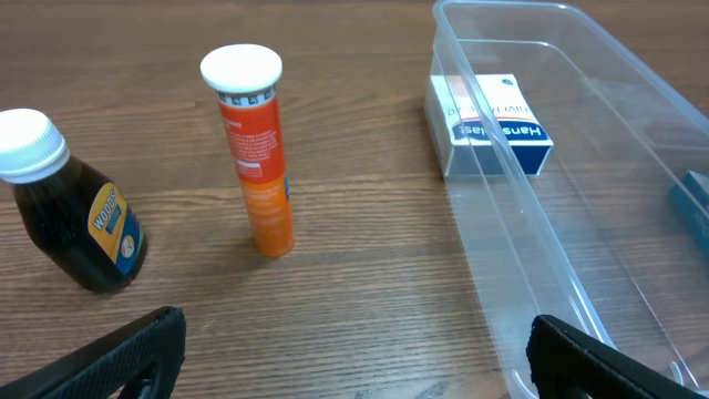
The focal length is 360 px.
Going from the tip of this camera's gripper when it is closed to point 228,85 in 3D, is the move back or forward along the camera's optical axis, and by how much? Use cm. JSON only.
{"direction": "forward", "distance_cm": 5.0}

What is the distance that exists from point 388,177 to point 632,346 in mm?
200

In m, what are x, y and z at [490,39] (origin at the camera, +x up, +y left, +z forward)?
(0.146, -0.121, 0.322)

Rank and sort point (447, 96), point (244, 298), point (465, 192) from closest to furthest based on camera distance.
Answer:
point (244, 298) < point (465, 192) < point (447, 96)

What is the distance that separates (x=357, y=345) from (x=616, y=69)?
0.278 meters

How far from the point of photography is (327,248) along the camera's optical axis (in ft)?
0.840

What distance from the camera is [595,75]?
11.60 inches

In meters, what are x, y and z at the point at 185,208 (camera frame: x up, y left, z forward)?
(-0.006, 0.130, 0.273)

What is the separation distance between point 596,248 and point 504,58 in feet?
0.620

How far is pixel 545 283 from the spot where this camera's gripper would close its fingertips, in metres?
0.098

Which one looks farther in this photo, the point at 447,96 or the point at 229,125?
the point at 447,96

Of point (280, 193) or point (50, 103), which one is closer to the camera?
point (280, 193)

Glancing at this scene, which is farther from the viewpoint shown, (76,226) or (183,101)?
(183,101)

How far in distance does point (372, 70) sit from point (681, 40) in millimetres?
469

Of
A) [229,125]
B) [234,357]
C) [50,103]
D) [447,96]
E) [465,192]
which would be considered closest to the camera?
[229,125]

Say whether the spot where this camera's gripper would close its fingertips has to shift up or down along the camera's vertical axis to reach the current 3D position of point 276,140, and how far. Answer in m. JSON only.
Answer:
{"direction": "up", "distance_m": 0.063}

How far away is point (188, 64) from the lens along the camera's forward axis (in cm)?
40.8

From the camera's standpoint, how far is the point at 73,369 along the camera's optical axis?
61mm

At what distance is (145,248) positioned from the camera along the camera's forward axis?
0.246m

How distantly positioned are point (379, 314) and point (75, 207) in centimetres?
17.6

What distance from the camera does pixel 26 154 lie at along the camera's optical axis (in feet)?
0.507

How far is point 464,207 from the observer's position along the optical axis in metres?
0.260

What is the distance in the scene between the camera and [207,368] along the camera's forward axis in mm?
200

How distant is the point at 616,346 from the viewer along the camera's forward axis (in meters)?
0.220

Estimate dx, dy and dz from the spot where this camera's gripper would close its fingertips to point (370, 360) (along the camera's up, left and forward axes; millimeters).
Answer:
(-59, -9, 113)

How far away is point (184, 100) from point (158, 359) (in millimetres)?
337

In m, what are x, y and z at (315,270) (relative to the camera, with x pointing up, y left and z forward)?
(-0.047, 0.028, 0.244)
